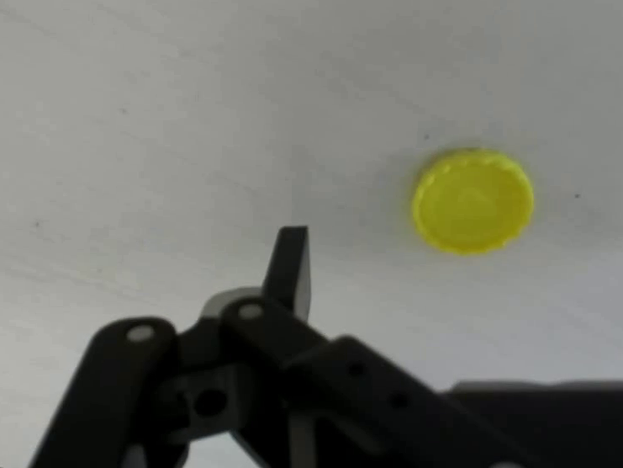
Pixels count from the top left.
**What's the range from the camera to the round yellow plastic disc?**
about 0.16 metres

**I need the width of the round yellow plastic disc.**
about 0.03 metres

